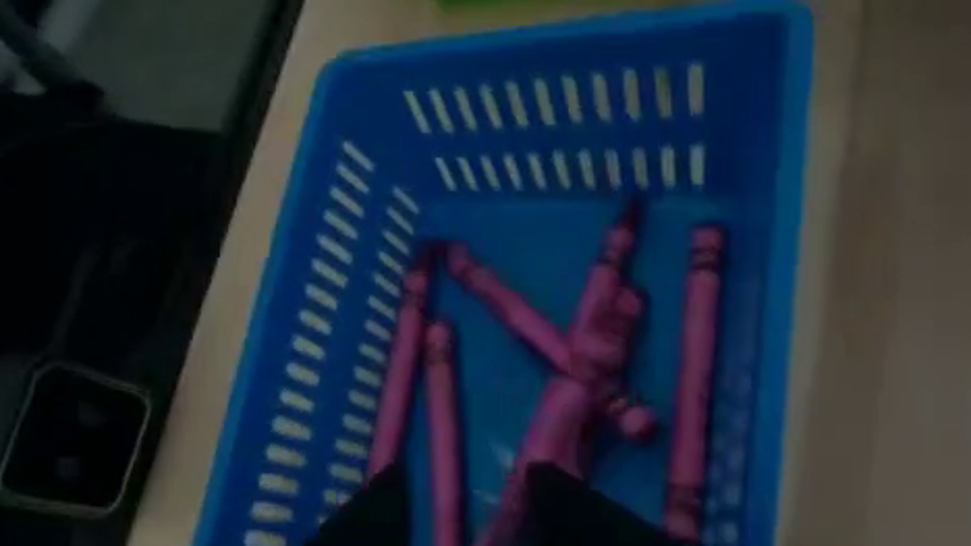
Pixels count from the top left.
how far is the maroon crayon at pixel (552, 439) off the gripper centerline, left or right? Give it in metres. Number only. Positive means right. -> 0.025
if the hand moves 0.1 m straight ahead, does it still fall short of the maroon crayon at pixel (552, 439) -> No.
